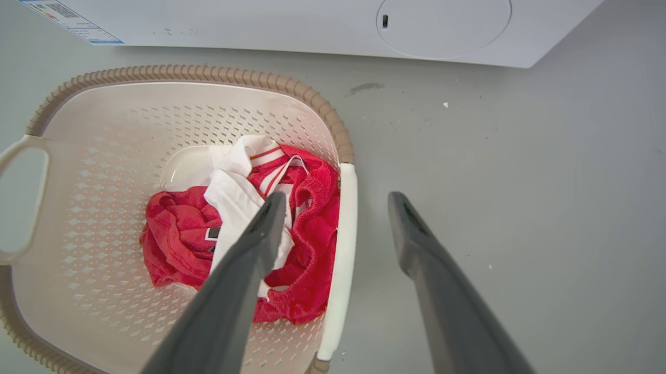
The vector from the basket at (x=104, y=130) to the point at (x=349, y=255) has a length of 30.2 cm.
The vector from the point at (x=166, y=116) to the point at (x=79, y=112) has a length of 7.7 cm.
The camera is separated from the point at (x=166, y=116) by 28.6 cm.
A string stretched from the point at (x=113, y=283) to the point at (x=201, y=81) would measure 26.4 cm.
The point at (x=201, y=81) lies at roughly 23.1 cm from the camera.
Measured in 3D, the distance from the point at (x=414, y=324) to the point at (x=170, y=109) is 36.1 cm.
